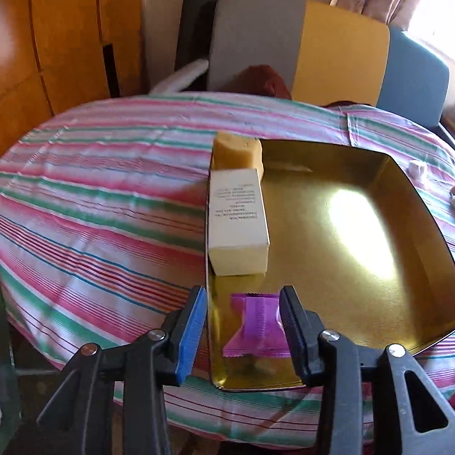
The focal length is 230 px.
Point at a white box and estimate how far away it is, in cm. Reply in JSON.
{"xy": [238, 230], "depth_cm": 19.2}
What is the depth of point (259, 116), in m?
0.426
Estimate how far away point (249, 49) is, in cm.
74.1
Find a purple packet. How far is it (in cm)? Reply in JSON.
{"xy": [261, 334], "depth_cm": 15.5}
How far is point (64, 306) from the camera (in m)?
0.185
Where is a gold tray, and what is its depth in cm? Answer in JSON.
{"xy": [364, 255], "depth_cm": 24.8}
